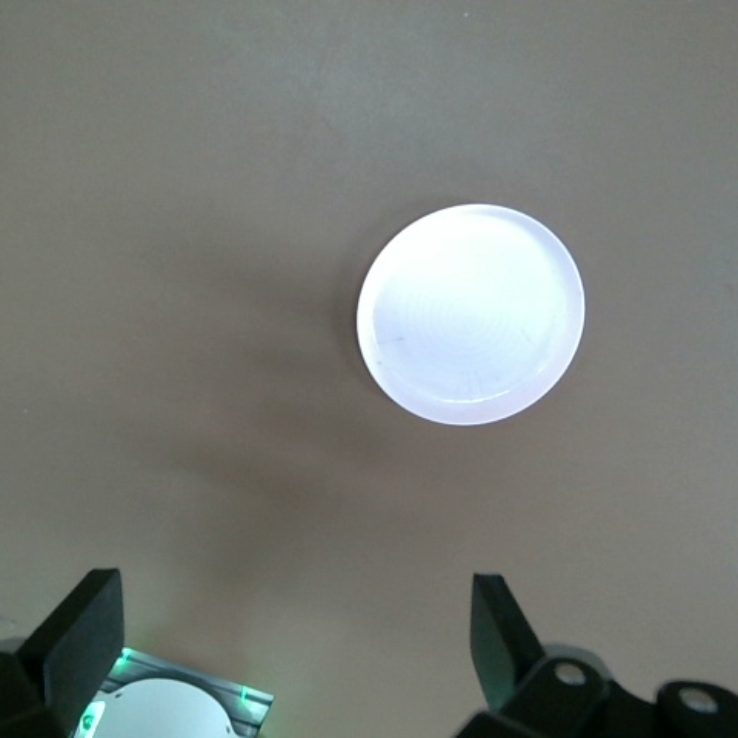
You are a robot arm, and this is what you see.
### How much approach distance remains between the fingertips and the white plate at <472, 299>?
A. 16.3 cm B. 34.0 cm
B. 34.0 cm

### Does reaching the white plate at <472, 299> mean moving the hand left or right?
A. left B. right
B. right

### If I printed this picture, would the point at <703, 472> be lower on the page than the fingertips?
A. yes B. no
B. no

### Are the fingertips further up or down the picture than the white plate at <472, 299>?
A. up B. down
B. down

